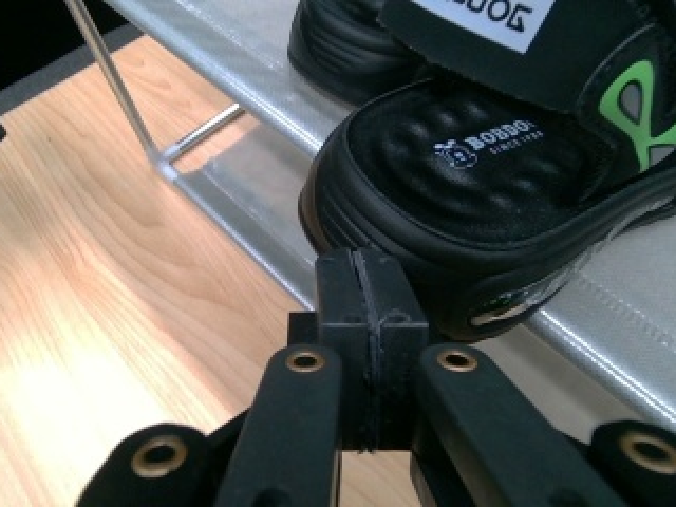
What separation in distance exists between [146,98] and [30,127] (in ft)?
0.38

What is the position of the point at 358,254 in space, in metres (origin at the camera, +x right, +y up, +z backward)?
(0.004, 0.000, -0.102)

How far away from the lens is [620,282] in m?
0.14

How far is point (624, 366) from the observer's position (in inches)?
4.99

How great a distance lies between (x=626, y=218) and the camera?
5.34 inches

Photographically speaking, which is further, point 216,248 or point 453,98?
point 216,248

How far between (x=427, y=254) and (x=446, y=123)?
4.2 cm

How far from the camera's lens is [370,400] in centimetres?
8.0

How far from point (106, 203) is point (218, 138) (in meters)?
0.11

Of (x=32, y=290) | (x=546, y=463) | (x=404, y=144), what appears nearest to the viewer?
(x=546, y=463)

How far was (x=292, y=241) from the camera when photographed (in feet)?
1.20

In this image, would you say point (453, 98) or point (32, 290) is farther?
point (32, 290)

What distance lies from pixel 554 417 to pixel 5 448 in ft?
1.18

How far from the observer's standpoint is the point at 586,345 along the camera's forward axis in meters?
0.13

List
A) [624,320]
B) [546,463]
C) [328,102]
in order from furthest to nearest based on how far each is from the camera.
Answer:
[328,102], [624,320], [546,463]

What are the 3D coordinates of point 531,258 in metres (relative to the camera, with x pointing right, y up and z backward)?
(0.039, -0.001, -0.095)

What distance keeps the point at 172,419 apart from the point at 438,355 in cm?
27.9

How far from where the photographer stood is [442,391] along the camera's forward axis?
0.210ft

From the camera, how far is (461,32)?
0.12 meters

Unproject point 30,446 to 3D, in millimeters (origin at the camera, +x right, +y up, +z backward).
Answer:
(-204, -128, -293)

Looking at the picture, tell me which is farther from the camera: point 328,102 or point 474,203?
point 328,102

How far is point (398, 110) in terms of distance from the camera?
0.12 m
